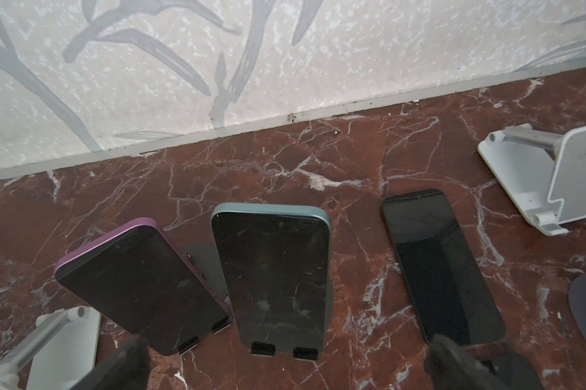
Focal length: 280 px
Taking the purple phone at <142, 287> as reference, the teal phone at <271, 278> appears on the right side in the photo.
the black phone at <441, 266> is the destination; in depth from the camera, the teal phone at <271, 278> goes farther
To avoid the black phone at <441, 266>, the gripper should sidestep left.
